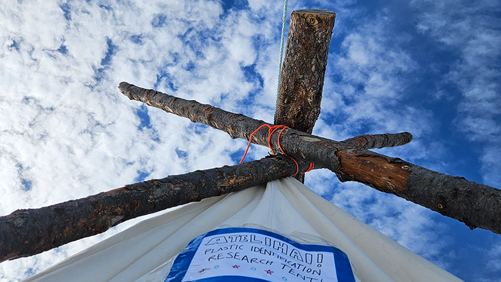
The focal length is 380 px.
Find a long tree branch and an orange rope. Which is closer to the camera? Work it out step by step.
Long tree branch: pixel (380, 140), depth ~ 164.2 cm
Orange rope: pixel (278, 140), depth ~ 119.4 cm
Depths: 119.4 < 164.2
Answer: orange rope
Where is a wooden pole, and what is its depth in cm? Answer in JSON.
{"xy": [304, 69], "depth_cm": 124.7}
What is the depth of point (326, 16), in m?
1.176
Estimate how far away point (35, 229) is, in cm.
74.4
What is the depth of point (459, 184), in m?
0.794
